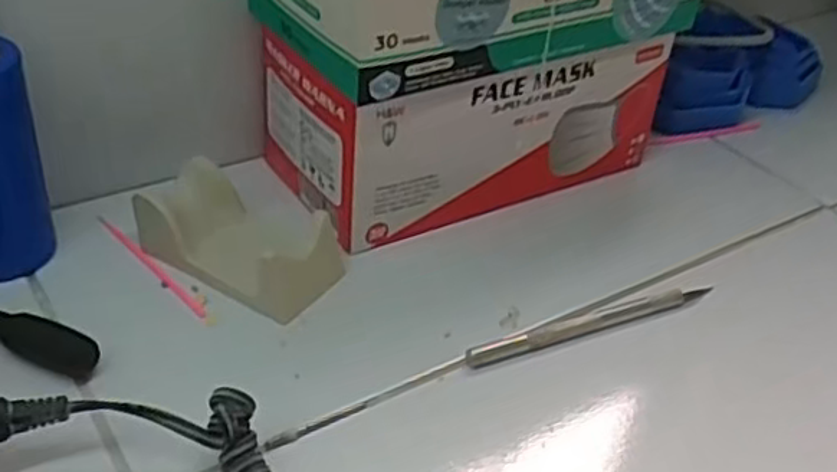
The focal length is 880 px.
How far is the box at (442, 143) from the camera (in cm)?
48.6
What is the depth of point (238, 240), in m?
0.405
